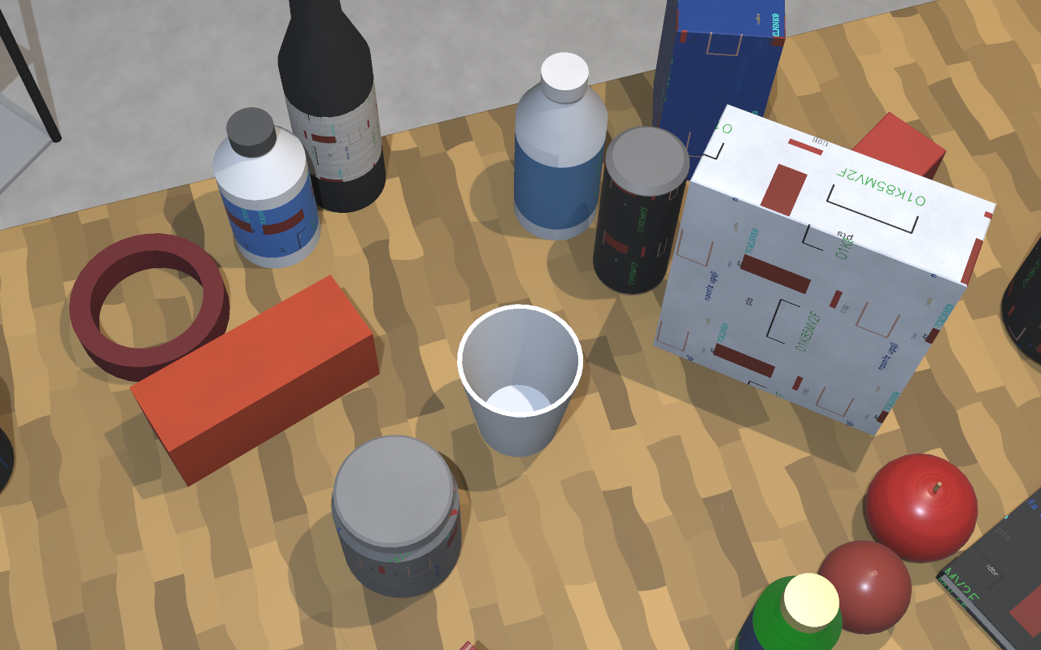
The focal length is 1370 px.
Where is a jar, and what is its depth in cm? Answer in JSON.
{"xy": [398, 516], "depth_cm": 78.1}
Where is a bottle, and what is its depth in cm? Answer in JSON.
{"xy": [559, 150], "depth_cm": 88.5}
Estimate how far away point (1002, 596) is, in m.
0.85
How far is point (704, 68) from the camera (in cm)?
89.2
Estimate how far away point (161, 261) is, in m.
0.96
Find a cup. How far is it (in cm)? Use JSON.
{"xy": [519, 376], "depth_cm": 91.5}
